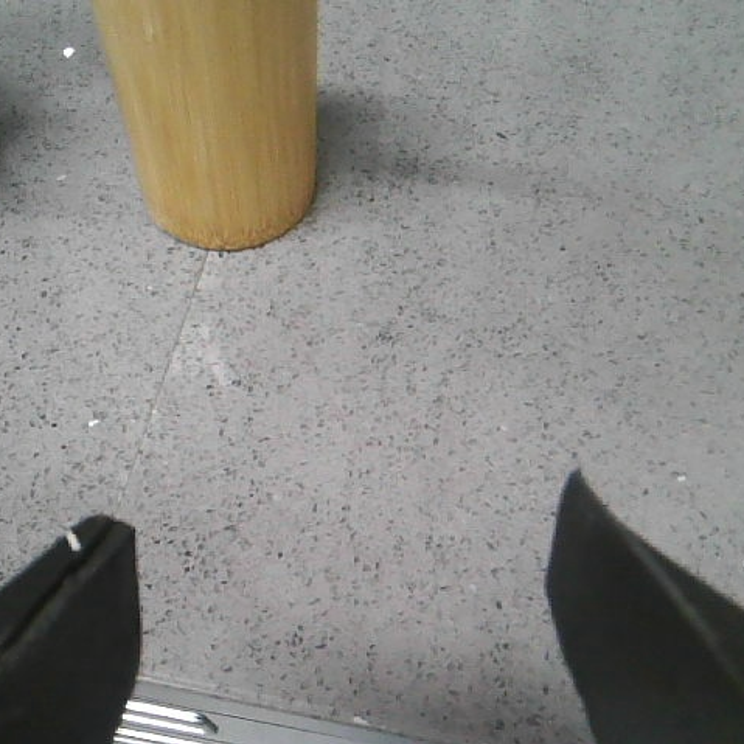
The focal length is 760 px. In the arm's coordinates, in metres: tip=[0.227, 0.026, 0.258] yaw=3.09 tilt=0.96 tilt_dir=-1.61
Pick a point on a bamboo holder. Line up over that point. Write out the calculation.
Bamboo holder: pixel (213, 76)
Going straight down, the gripper lands at: (350, 726)
Error right in the picture ≈ -0.041 m
Error up in the picture ≈ 0.189 m
Picture right, in the arm's axes = (cos(yaw), sin(yaw)) = (cos(3.09), sin(3.09)) = (-0.999, 0.052)
Picture up, in the arm's axes = (-sin(yaw), cos(yaw)) = (-0.052, -0.999)
Move = error right * picture right + error up * picture up = -0.041 * (-0.999, 0.052) + 0.189 * (-0.052, -0.999) = (0.031, -0.191) m
Target = tip + move = (0.227, 0.026) + (0.031, -0.191) = (0.258, -0.165) m
Length of the move = sqrt(0.031^2 + (-0.191)^2) = 0.193 m
Lined up to begin with (within 0.02 m)? 0.193 >= 0.02, so no
